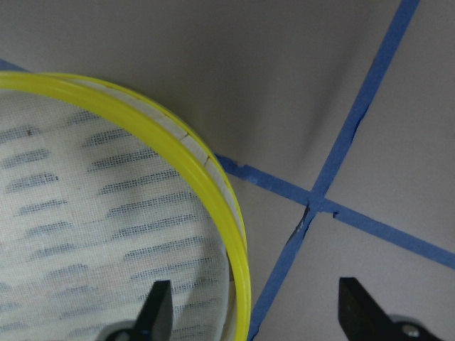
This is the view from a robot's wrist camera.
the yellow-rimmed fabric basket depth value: 0.15 m
